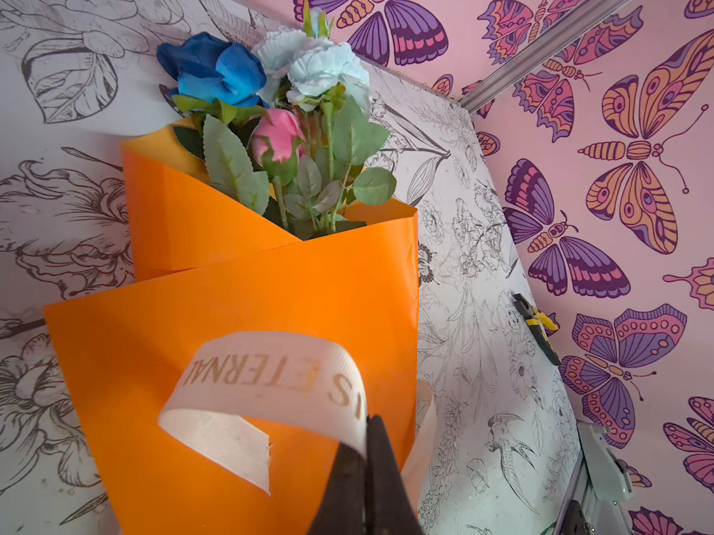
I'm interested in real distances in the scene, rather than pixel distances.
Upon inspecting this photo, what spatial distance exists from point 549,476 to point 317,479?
0.458 metres

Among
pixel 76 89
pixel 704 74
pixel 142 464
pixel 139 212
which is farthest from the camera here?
pixel 704 74

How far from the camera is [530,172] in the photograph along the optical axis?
66.0 centimetres

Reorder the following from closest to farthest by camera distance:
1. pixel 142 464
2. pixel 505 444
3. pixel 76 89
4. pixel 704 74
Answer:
1. pixel 142 464
2. pixel 76 89
3. pixel 505 444
4. pixel 704 74

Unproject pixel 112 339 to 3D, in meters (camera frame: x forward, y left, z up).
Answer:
(0.152, 0.120, -0.033)

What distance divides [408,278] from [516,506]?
33.6 cm

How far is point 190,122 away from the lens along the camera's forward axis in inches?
9.70

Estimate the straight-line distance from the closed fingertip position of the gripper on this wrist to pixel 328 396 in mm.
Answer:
22

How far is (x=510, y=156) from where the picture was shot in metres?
0.685

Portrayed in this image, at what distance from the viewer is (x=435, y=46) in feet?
1.708

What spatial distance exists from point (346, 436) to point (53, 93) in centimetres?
26.9

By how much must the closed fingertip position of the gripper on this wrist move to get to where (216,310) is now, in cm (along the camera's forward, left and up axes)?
(9.1, 8.7, 2.4)

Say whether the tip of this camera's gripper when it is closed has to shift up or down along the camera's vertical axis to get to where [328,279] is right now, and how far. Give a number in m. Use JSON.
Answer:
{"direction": "up", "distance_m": 0.040}

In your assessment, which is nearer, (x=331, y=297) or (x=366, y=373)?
(x=331, y=297)

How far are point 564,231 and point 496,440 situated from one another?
1.466 feet

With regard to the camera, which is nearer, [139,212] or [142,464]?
[142,464]

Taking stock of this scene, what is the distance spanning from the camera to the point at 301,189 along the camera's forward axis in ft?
0.894

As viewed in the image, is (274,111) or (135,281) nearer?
(135,281)

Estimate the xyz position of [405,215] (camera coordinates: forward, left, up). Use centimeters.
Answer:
(32.6, -5.3, 5.4)

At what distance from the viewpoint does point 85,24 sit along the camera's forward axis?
0.219 m

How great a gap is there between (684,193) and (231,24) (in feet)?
2.374

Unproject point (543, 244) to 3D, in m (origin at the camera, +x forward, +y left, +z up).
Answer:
(0.663, -0.418, 0.048)

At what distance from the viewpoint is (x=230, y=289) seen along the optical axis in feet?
0.630

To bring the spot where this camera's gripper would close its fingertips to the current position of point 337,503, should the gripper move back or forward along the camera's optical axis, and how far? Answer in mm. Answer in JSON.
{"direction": "back", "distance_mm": 33}

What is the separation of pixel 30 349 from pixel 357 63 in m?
0.278

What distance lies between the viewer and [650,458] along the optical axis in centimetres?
58.4

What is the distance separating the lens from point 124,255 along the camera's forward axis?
19.9cm
